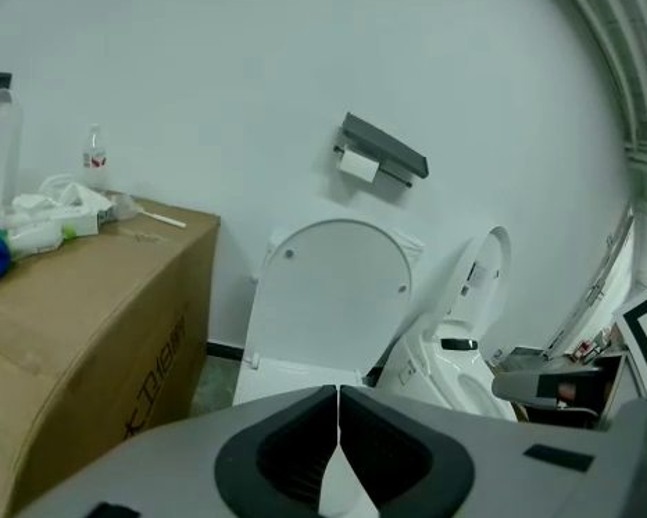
Can you see the raised lid?
Answer: Yep
In the actual world, the spot at pixel column 458, row 156 is how far from the spot at pixel column 476, row 370?
Answer: 88.9 cm
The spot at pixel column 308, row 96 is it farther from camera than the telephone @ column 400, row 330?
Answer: The camera can't see the telephone from here.
